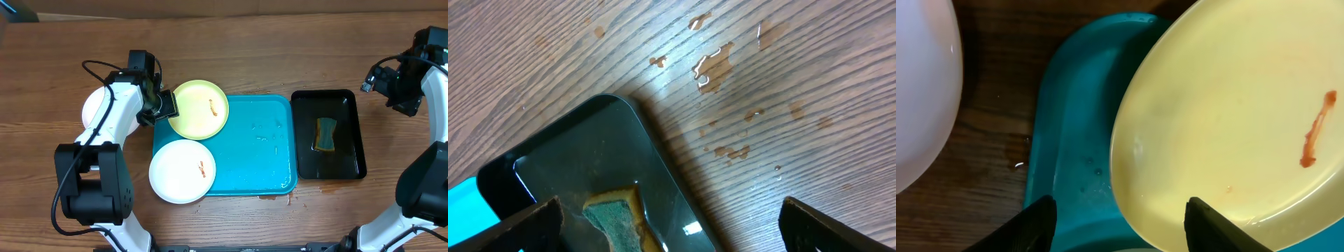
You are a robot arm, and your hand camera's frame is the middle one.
left or right for the black tray near (581, 168)
Answer: Hmm, left.
